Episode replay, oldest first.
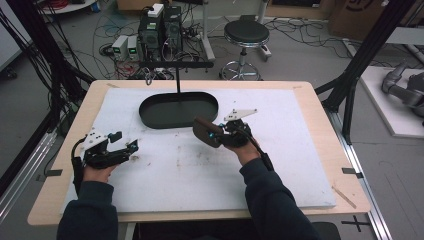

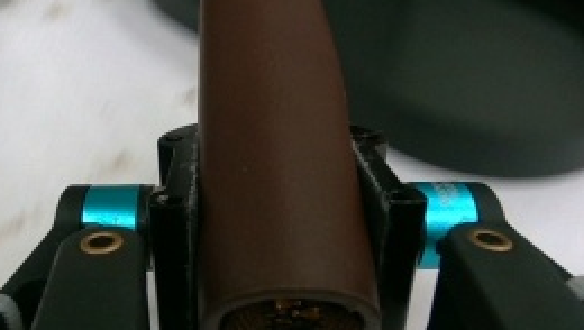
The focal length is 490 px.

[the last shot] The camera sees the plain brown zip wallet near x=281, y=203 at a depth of 8.1 cm.
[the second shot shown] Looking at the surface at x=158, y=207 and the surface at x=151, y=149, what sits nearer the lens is the surface at x=158, y=207.
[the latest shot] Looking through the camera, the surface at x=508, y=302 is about 6.6 cm away.
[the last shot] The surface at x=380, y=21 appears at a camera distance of 28.1 cm.
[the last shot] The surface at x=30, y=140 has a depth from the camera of 22.5 cm.
